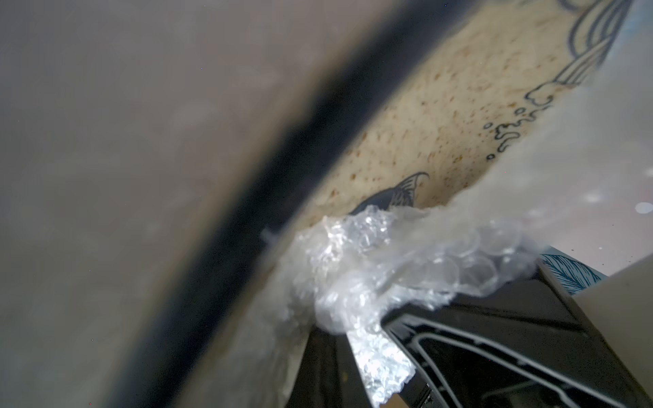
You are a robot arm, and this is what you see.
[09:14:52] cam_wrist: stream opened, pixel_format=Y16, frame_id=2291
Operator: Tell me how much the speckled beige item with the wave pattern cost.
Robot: I can't tell what it cost from the photo.
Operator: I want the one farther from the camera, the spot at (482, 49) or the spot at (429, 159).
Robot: spot at (429, 159)
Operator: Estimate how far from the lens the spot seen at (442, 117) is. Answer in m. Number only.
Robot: 0.084
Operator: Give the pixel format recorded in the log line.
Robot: The pixel format recorded is Y16.
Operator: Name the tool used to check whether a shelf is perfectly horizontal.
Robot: A spirit level
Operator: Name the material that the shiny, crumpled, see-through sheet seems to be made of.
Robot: Thin clear plastic
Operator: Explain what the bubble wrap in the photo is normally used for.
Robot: It is normally used to cushion fragile things so they don't break.
